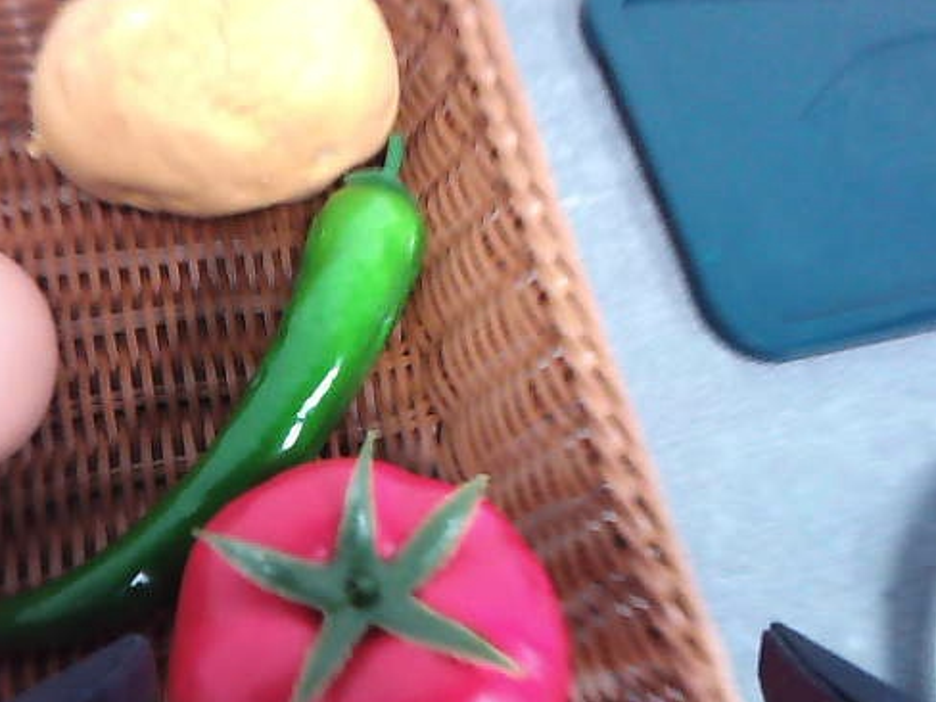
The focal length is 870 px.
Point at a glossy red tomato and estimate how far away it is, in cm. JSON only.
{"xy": [371, 662], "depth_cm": 15.2}
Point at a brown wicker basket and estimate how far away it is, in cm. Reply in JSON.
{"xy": [599, 445], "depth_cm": 19.6}
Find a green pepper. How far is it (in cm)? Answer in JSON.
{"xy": [282, 394], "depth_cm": 21.1}
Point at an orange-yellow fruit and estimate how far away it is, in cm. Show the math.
Pixel: (217, 89)
Edge pixels: (29, 99), (397, 99)
Size in pixels = 397 - 29 = 368 px
Real size ≈ 9.1 cm
Distance = focal length × real size / size in pixels = 870 × 9.1 / 368 = 21.5 cm
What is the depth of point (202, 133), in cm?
20.7
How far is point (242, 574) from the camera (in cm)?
15.9
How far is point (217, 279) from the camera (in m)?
0.249
